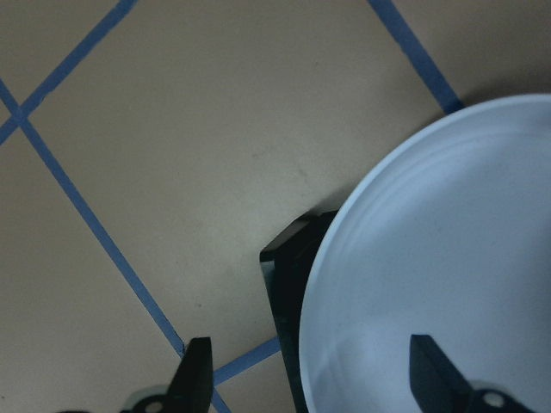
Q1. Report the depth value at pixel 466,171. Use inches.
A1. I'd say 7.6 inches.

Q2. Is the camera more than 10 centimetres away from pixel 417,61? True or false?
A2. True

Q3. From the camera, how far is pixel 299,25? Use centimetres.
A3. Depth: 23.0 centimetres.

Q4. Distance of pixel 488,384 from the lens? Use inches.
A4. It's roughly 8.4 inches from the lens.

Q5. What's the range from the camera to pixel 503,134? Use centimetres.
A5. 18.0 centimetres from the camera.

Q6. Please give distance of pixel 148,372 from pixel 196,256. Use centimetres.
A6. Around 10.6 centimetres.

